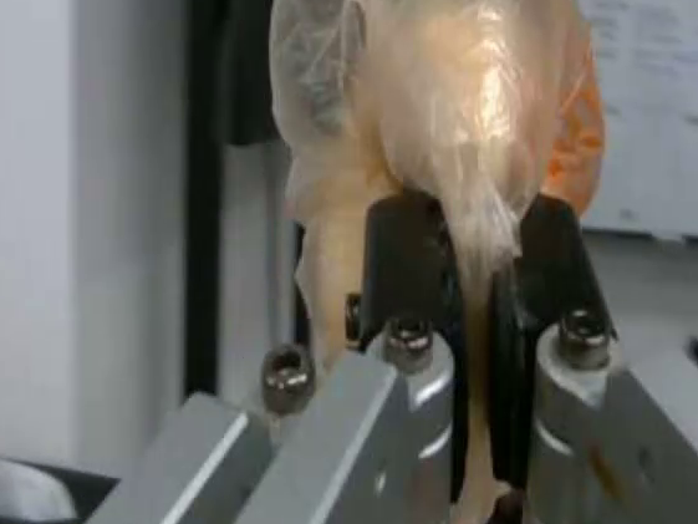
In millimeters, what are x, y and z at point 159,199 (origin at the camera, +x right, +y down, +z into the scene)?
(-266, -68, 882)

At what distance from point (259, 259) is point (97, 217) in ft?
1.294

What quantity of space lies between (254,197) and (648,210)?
6.416ft

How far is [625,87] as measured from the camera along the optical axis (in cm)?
234.4

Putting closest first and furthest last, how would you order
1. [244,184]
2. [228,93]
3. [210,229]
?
[228,93]
[210,229]
[244,184]

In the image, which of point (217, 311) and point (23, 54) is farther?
point (217, 311)

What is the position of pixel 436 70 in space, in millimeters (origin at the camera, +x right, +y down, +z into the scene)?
(18, -30, 125)

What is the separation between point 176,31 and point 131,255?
0.245 m

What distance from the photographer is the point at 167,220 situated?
90.4cm

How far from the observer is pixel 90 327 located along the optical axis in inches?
30.34

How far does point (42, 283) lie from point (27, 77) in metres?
0.176

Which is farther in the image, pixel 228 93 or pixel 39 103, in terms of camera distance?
pixel 39 103

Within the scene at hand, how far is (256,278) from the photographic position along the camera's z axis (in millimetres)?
1125

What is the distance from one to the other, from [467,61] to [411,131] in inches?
0.65

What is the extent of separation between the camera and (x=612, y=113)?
2.385m

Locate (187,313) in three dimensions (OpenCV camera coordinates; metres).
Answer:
(-0.216, 0.049, 0.848)

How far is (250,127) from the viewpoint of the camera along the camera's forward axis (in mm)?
627

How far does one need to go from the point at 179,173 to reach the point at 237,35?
0.366 m

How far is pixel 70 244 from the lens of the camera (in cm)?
71.9

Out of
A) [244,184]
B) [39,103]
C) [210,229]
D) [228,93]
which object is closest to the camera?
[228,93]

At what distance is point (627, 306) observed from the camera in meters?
2.715

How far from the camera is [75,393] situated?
76.0 centimetres

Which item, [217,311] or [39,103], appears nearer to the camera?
[39,103]
